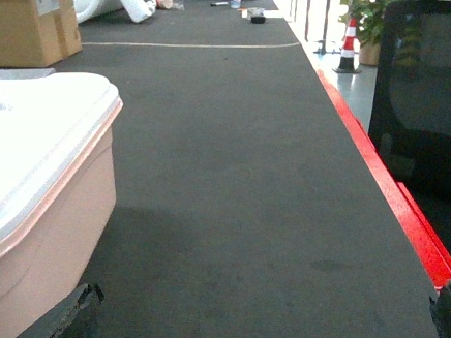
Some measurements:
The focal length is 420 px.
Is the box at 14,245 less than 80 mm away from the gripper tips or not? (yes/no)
No.
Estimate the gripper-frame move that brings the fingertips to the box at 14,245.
136 mm left, 73 mm down and 120 mm forward.
